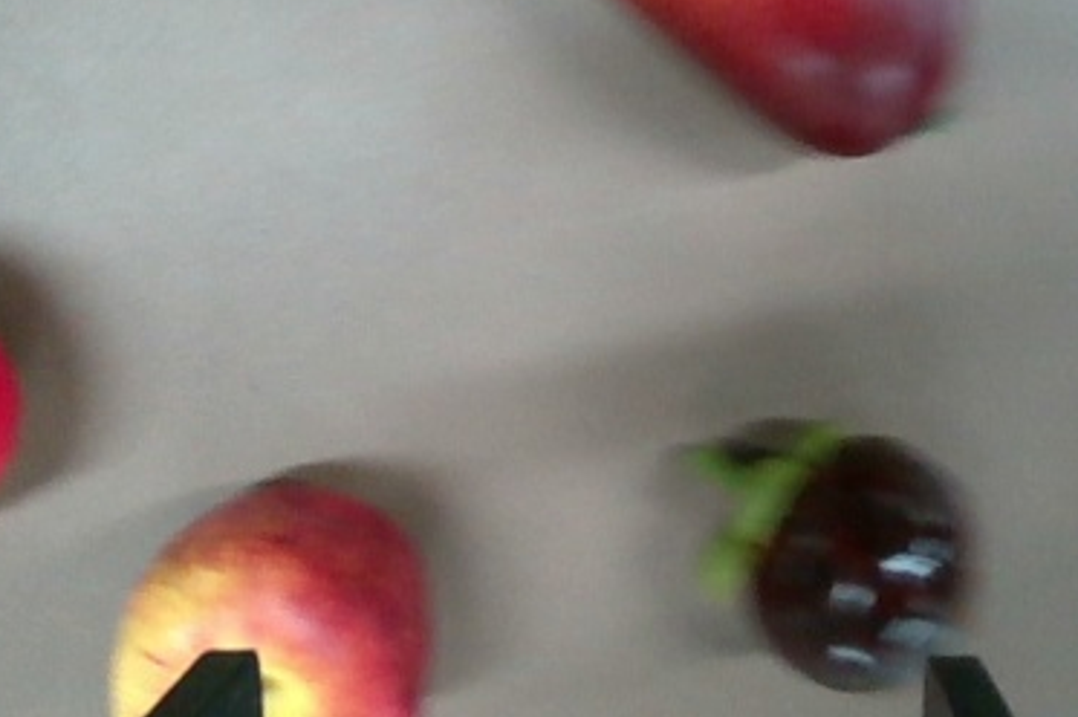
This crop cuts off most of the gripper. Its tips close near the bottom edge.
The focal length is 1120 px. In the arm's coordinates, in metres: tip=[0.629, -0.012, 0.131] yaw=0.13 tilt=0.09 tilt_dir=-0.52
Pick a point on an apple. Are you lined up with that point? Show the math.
Apple: pixel (296, 573)
Going straight down, the gripper lands at: (585, 450)
Offset right in the picture ~ -0.064 m
Offset up in the picture ~ -0.010 m
Picture right, in the arm's axes = (cos(yaw), sin(yaw)) = (cos(0.13), sin(0.13)) = (0.992, 0.130)
Picture up, in the arm's axes = (-sin(yaw), cos(yaw)) = (-0.130, 0.992)
Move = offset right * picture right + offset up * picture up = -0.064 * (0.992, 0.130) + (-0.010) * (-0.130, 0.992) = (-0.062, -0.018) m
New position = tip + move = (0.629, -0.012) + (-0.062, -0.018) = (0.567, -0.030) m
Distance to move = sqrt((-0.062)**2 + (-0.018)**2) = 0.065 m
Lined up (within 0.02 m)? 0.065 >= 0.02, so no
